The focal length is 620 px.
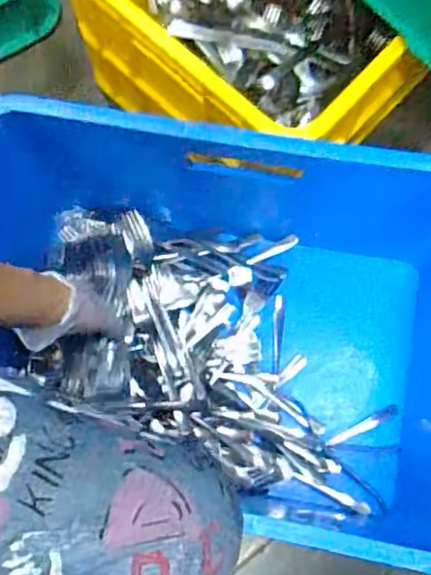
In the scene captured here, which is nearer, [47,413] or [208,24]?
[47,413]

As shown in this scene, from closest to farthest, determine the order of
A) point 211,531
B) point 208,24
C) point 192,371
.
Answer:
point 211,531 → point 192,371 → point 208,24

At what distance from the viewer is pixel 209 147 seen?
592 mm

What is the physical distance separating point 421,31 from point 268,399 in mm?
420

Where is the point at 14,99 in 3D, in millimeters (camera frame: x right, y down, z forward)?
(-189, -173, 578)

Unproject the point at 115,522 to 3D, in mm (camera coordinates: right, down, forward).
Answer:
(-60, 141, 358)

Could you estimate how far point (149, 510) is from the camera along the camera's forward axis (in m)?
0.37

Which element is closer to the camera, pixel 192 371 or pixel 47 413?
pixel 47 413

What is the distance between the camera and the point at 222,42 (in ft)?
2.65

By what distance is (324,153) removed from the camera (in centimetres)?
58.0

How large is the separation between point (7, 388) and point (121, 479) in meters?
0.10

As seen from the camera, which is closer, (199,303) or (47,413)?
(47,413)

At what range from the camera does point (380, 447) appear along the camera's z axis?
748mm

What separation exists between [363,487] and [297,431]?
0.327 ft

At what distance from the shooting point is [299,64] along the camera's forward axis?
0.81 m

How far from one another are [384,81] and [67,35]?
45.9 centimetres

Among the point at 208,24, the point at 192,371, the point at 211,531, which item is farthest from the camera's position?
the point at 208,24

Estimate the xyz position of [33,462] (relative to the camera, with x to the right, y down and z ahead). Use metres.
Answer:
(-0.109, 0.104, 0.357)

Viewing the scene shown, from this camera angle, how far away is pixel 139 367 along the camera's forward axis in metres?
0.74

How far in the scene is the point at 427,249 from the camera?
2.495ft

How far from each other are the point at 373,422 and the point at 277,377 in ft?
0.42

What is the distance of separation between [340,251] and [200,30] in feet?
1.10

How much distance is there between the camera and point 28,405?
0.38 meters
